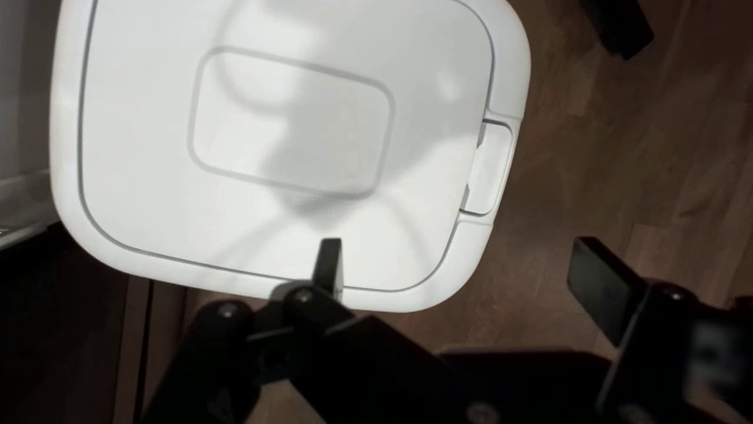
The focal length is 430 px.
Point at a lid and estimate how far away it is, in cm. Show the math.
Pixel: (288, 235)
Opposite edges: (50, 156), (512, 156)
Size in pixels = 512 - 50 = 462 px
Physical size ~ 39.0 cm
Distance = focal length * physical size / size in pixels = 430 * 39.0 / 462 = 36.3 cm
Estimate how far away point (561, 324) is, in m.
1.137
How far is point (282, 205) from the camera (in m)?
0.370
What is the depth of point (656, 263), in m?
1.134
